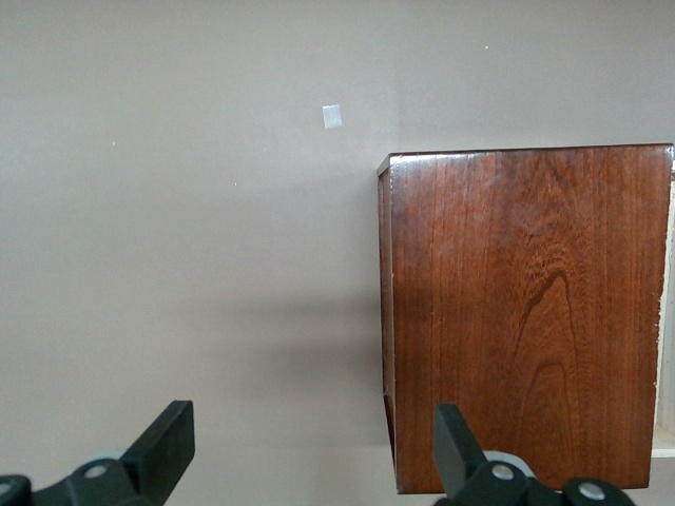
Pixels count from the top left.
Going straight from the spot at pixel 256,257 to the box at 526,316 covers 371mm.
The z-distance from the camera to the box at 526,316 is 386mm.
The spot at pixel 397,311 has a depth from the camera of 388mm.
